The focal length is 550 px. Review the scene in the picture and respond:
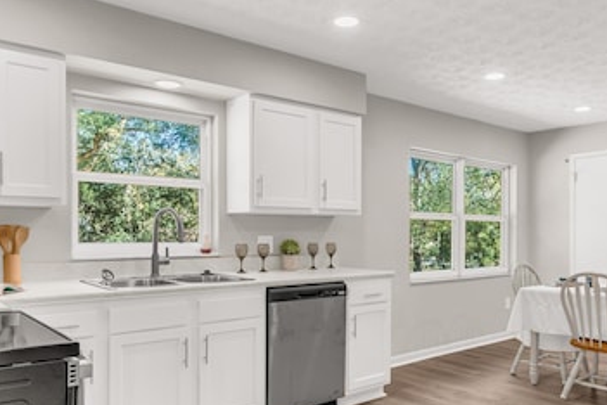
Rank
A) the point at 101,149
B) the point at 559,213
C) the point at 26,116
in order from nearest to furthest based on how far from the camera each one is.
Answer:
the point at 26,116 → the point at 101,149 → the point at 559,213

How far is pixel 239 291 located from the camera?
3242 millimetres

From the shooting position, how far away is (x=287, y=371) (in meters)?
3.41

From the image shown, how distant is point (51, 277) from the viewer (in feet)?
10.4

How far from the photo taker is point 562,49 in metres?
3.73

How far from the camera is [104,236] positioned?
3507mm

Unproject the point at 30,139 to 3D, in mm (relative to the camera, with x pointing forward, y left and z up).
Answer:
(2919, 1366, 310)

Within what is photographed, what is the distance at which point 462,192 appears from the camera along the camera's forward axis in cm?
593

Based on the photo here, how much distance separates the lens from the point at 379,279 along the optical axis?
3990 mm

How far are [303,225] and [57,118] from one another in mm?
1954

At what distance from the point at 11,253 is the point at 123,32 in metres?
1.35

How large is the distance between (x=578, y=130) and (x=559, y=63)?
2480 mm

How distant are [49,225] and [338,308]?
71.2 inches

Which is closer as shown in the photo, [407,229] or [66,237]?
[66,237]

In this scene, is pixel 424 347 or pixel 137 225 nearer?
pixel 137 225

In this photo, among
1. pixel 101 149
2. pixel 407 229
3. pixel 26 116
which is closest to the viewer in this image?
pixel 26 116

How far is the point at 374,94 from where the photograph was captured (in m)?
5.06

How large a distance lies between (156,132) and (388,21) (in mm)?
1673

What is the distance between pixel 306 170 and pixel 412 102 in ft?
5.95

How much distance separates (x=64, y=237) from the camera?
10.7 feet

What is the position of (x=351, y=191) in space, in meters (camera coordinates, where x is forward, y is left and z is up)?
(4.30, -0.39, 0.08)

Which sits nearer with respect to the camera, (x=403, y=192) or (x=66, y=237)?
(x=66, y=237)

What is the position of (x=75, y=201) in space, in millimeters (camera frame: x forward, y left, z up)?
(3384, 1340, -3)
